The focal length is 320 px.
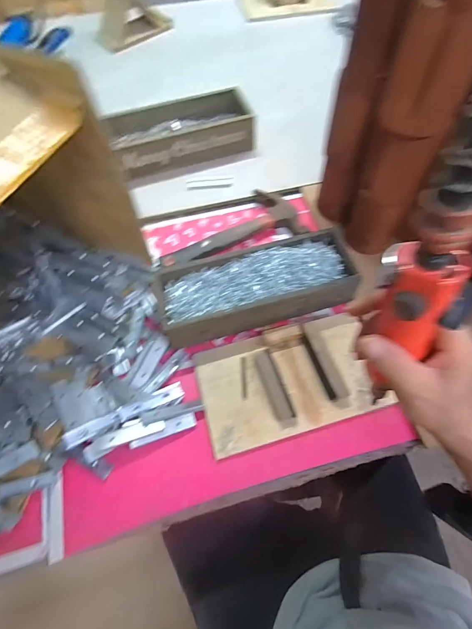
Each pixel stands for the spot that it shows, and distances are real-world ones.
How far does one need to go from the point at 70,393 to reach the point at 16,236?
0.30 meters

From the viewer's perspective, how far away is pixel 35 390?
0.41m

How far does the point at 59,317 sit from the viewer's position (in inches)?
18.76

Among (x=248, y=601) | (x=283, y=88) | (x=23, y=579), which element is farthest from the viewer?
(x=283, y=88)

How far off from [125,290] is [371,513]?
50.6cm

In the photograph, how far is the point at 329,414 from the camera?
39.2 cm

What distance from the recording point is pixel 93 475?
1.235 feet

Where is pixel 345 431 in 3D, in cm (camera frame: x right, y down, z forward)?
(14.1, 15.0, 38.5)

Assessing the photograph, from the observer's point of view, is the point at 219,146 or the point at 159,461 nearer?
the point at 159,461

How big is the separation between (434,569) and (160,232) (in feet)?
2.16

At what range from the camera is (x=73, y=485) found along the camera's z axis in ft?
1.23

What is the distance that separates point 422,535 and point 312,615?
0.746 ft

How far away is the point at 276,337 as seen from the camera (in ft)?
1.45

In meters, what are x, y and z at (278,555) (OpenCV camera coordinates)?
(0.068, 0.378, 0.464)

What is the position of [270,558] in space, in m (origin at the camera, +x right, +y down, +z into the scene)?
(0.054, 0.380, 0.461)

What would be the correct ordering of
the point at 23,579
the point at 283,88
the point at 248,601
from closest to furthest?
the point at 248,601 < the point at 23,579 < the point at 283,88

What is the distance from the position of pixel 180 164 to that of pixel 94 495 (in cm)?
55.8

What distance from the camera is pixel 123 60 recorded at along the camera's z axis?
84.1cm

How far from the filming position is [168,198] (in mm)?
602

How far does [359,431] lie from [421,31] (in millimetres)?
432

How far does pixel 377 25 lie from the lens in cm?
35.2

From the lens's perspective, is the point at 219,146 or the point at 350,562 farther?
the point at 219,146

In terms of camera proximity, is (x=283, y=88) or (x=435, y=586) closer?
(x=435, y=586)
